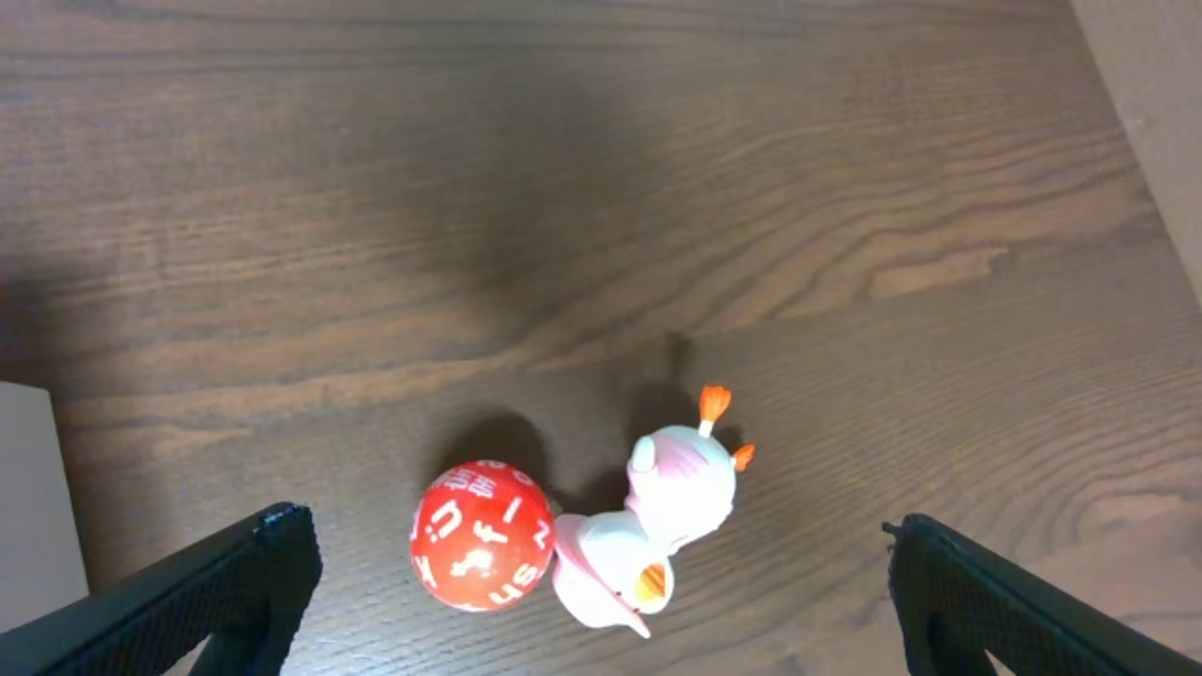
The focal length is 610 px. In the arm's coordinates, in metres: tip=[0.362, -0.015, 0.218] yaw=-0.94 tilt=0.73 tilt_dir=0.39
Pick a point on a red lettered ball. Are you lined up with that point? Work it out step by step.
Red lettered ball: pixel (481, 536)
Going straight down, the gripper lands at: (512, 527)
Offset right in the image ≈ -0.012 m
Offset up in the image ≈ -0.003 m
Image right, in the arm's axes = (cos(yaw), sin(yaw)) = (cos(-0.94), sin(-0.94)) = (0.590, -0.808)
Image up, in the arm's axes = (-sin(yaw), cos(yaw)) = (0.808, 0.590)
Move = offset right × image right + offset up × image up = -0.012 × (0.590, -0.808) + (-0.003) × (0.808, 0.590) = (-0.010, 0.008) m
New position = tip + move = (0.362, -0.015) + (-0.010, 0.008) = (0.352, -0.007) m
Distance to move = √((-0.010)² + 0.008²) = 0.013 m
Lined up (within 0.02 m)? 0.013 < 0.02, so yes
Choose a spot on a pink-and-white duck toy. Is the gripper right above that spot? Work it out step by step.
Pink-and-white duck toy: pixel (615, 545)
Going straight down, the gripper lands at: (512, 527)
Offset right in the image ≈ 0.048 m
Offset up in the image ≈ -0.009 m
Image right, in the arm's axes = (cos(yaw), sin(yaw)) = (cos(-0.94), sin(-0.94)) = (0.590, -0.808)
Image up, in the arm's axes = (-sin(yaw), cos(yaw)) = (0.808, 0.590)
Move = offset right × image right + offset up × image up = 0.048 × (0.590, -0.808) + (-0.009) × (0.808, 0.590) = (0.021, -0.044) m
New position = tip + move = (0.362, -0.015) + (0.021, -0.044) = (0.383, -0.059) m
Distance to move = √(0.021² + (-0.044)²) = 0.049 m
Lined up (within 0.02 m)? 0.049 ≥ 0.02, so no
